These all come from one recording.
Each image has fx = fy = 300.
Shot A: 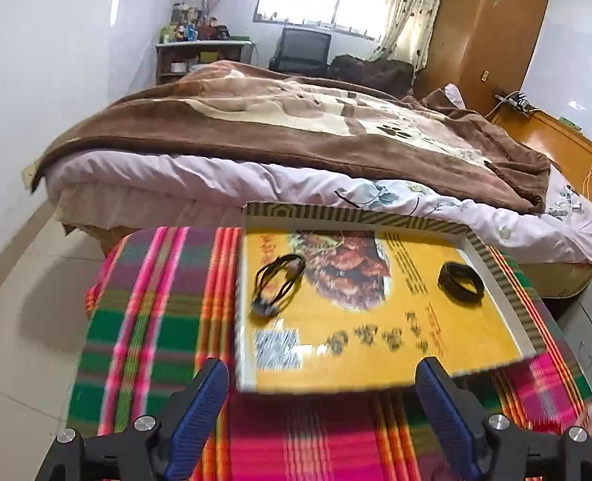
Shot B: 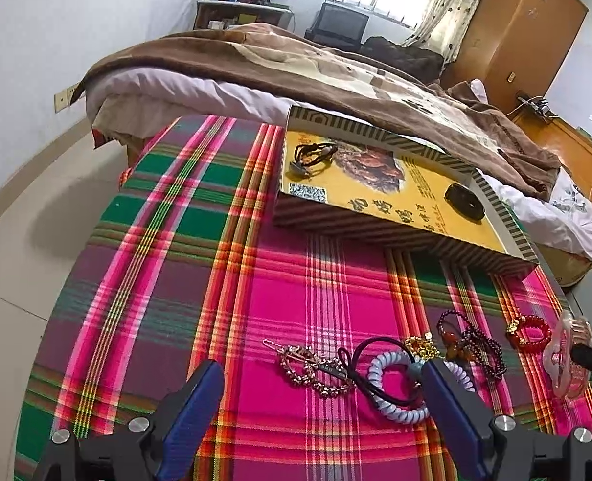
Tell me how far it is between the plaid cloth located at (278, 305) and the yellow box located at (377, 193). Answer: about 19.5cm
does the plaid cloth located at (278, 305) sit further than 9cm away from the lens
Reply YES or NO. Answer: YES
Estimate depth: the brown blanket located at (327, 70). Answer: about 98.2cm
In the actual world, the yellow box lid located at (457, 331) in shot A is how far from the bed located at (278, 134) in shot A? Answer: about 66.2cm
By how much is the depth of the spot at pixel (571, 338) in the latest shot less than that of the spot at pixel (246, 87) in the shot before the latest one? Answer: 85.8cm
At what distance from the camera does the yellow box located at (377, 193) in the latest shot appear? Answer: about 33.4cm
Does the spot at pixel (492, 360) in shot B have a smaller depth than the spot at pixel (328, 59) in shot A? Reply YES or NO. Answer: YES
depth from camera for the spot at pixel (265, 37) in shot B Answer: about 97.9cm
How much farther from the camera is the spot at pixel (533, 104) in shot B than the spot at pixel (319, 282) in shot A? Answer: 116.9cm
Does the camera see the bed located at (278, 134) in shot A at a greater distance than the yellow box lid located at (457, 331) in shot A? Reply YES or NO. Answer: YES
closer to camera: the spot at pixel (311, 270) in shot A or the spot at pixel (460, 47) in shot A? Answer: the spot at pixel (311, 270) in shot A
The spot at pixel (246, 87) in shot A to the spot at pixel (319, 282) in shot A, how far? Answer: about 99.0cm
